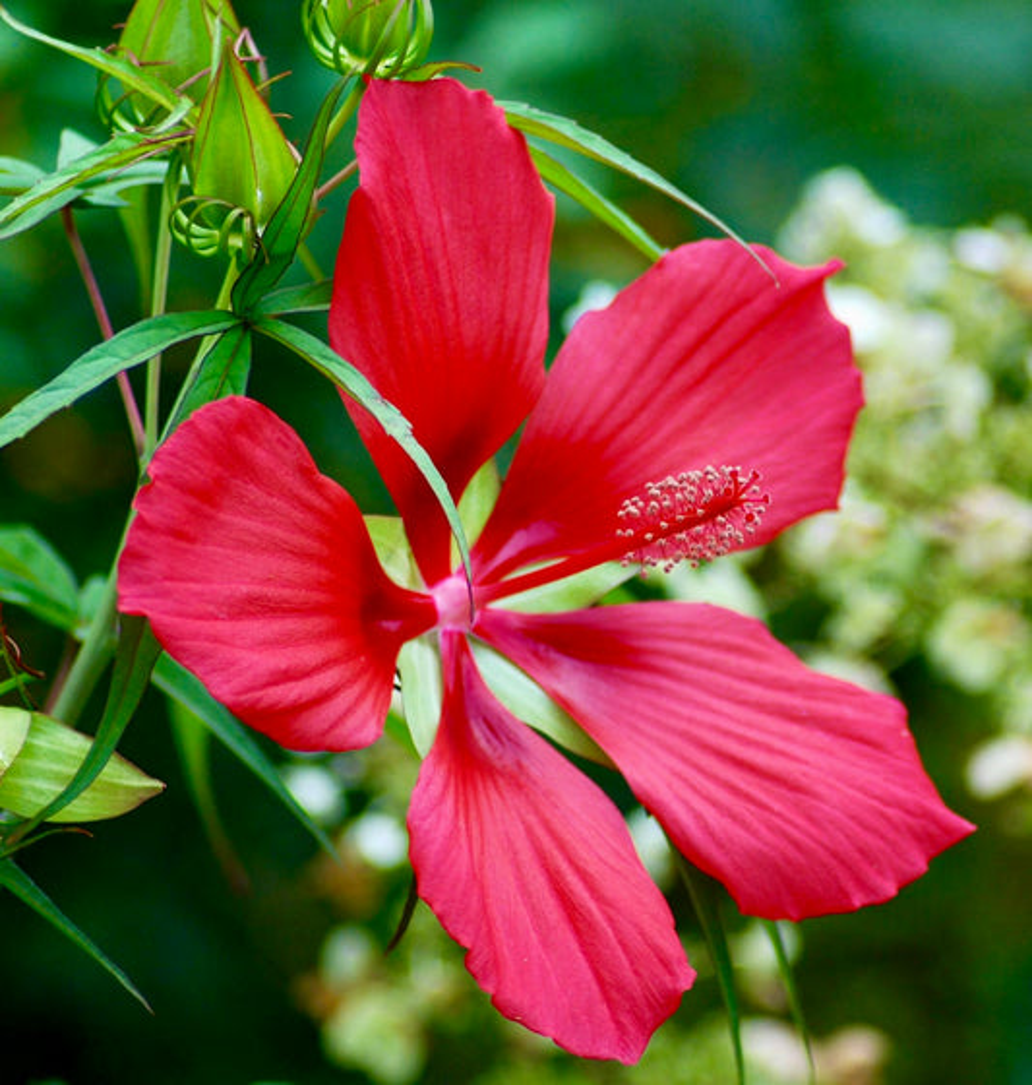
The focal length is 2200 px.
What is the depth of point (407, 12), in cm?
35.8
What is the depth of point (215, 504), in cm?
33.7
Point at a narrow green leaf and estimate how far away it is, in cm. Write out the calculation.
Location: (372, 407)
Endpoints: (268, 316), (471, 580)
Apparent size = √((471 − 268)² + (580 − 316)²) = 333 px
Physical size ≈ 5.0 cm
Depth = focal length × physical size ÷ apparent size = 2200 × 5.0 ÷ 333 = 33.0 cm
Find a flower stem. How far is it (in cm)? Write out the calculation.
Location: (155, 310)
Endpoints: (148, 458), (167, 185)
Apparent size = √((167 − 148)² + (458 − 185)²) = 274 px
Physical size ≈ 4.7 cm
Depth = focal length × physical size ÷ apparent size = 2200 × 4.7 ÷ 274 = 37.7 cm
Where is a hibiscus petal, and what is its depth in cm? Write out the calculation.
Location: (442, 285)
Endpoints: (442, 80), (442, 576)
Apparent size = 576 − 80 = 496 px
Physical size ≈ 8.5 cm
Depth = focal length × physical size ÷ apparent size = 2200 × 8.5 ÷ 496 = 37.7 cm
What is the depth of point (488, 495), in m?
0.435
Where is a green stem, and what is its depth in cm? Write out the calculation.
Location: (109, 601)
Endpoints: (62, 721), (233, 264)
Apparent size = √((233 − 62)² + (721 − 264)²) = 488 px
Physical size ≈ 8.5 cm
Depth = focal length × physical size ÷ apparent size = 2200 × 8.5 ÷ 488 = 38.3 cm
